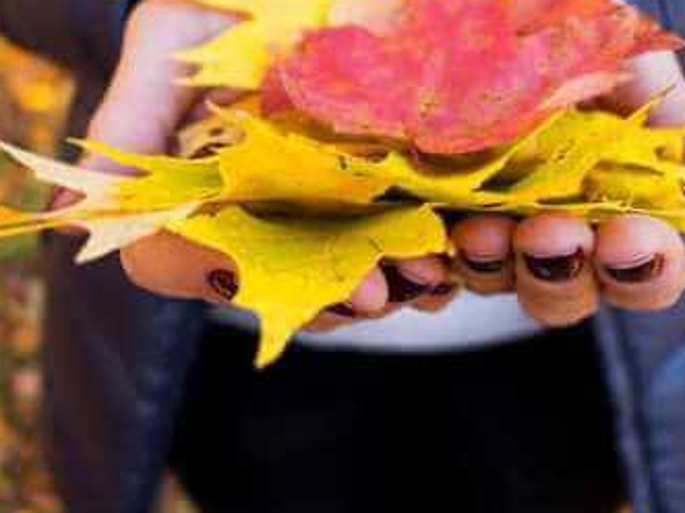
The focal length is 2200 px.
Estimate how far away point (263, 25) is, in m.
0.62
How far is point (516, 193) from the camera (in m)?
0.53
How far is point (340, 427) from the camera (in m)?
0.75
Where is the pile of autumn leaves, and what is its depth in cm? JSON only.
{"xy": [379, 114], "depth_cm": 55.0}
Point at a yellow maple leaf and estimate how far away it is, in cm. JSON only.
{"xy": [100, 199], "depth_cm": 51.4}
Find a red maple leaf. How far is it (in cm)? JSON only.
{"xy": [470, 50], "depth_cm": 56.6}
